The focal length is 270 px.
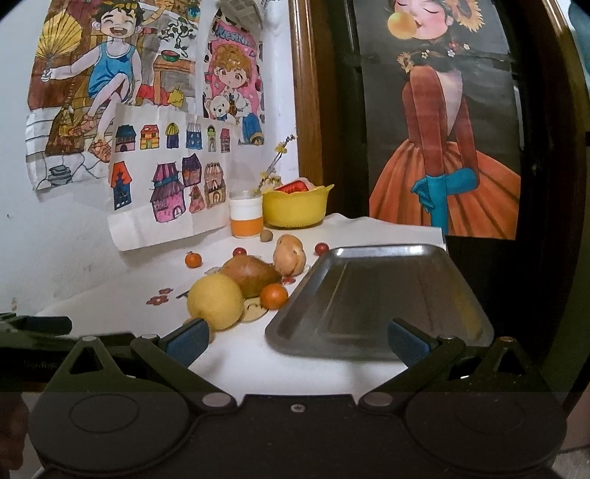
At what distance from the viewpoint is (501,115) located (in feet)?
2.28

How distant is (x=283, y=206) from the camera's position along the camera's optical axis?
0.66m

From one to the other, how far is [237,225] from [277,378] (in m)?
0.49

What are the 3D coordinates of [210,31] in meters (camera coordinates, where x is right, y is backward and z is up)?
(-0.211, -0.482, 0.539)

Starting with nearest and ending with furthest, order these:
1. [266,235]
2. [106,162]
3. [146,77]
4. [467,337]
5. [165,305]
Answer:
[467,337]
[165,305]
[106,162]
[146,77]
[266,235]

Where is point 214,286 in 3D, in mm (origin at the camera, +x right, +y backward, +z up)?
(-80, -253, -31)

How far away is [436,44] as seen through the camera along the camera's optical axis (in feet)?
2.29

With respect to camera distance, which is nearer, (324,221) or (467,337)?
(467,337)

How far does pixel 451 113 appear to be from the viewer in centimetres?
77.3

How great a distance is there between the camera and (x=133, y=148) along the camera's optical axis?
39.5 centimetres

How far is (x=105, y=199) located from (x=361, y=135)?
33.77 inches

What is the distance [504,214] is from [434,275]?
743mm

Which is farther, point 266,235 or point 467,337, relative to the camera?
point 266,235

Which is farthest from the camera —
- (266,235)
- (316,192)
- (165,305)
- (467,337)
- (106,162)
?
(316,192)

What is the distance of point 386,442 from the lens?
4.1 cm

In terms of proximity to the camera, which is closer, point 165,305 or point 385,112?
point 165,305

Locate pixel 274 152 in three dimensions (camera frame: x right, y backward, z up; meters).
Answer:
(-0.072, -0.826, 0.320)

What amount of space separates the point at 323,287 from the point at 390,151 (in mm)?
749

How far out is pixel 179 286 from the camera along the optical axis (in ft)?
1.24

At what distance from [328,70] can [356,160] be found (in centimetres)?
35.3

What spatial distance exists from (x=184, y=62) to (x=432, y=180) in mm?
856

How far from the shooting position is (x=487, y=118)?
0.72 meters

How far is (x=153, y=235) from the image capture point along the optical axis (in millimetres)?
453
